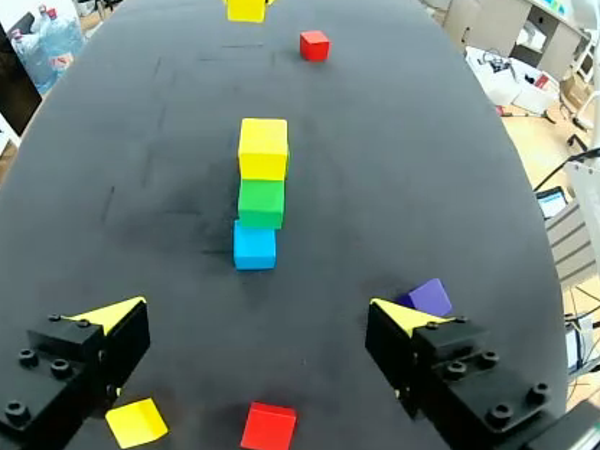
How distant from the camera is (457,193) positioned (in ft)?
0.972

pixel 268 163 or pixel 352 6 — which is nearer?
pixel 268 163

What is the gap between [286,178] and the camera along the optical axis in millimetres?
283

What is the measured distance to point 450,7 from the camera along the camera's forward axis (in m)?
1.533

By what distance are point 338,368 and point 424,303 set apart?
0.081 meters

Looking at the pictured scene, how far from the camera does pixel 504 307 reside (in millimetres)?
246

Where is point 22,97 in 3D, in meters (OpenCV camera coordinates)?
(-1.556, -0.691, 1.060)

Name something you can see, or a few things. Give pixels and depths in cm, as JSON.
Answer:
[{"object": "loose yellow cube", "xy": [136, 420], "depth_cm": 15.3}]

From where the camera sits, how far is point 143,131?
292mm

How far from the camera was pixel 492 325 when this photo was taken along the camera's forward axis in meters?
0.238

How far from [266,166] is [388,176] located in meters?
0.154

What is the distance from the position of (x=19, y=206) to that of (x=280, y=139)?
1.001ft

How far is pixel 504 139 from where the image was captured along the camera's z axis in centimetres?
34.7

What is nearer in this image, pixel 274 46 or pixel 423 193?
pixel 423 193

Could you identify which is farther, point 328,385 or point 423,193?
point 423,193

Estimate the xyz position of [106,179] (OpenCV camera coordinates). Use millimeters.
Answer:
(-197, -43, 262)

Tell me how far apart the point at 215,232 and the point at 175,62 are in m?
0.268

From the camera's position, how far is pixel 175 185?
0.877 feet
